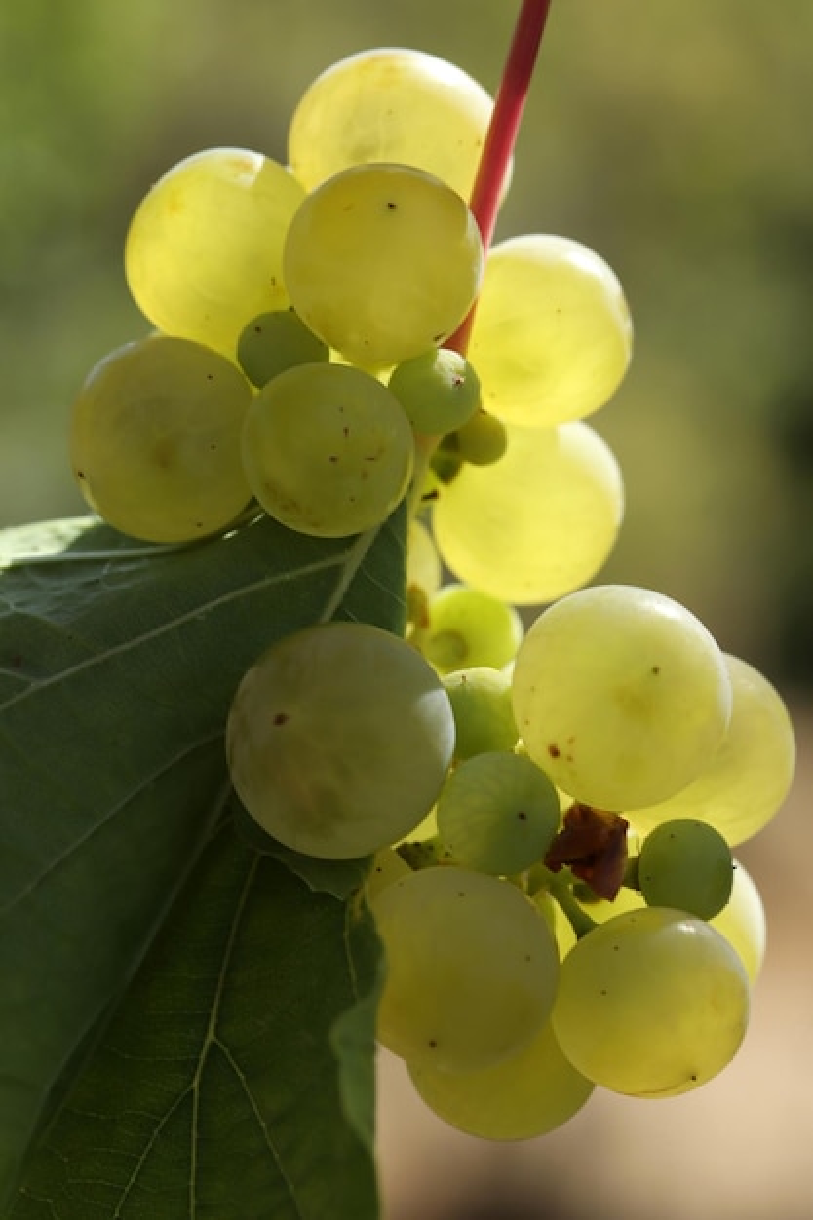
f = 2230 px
**Question:** Looking at this photo, what's the depth of the bunch of grapes?
**Answer:** 173 millimeters

**Question:** distance from camera to the green grape @ (340, 739)?
**Answer:** 156 millimeters

**Question:** Which is nearest the camera out of the surface at (41, 583) and the surface at (449, 998)?
**Answer:** the surface at (449, 998)

**Question:** what depth is the surface at (4, 979) at
**Answer:** 160 millimeters

**Question:** depth from camera for the surface at (184, 681)
**Answer:** 173 millimeters

**Question:** Straight-line distance, the green grape @ (340, 739) to the bunch of grapes @ (463, 712)?
**Answer:** 19 millimeters

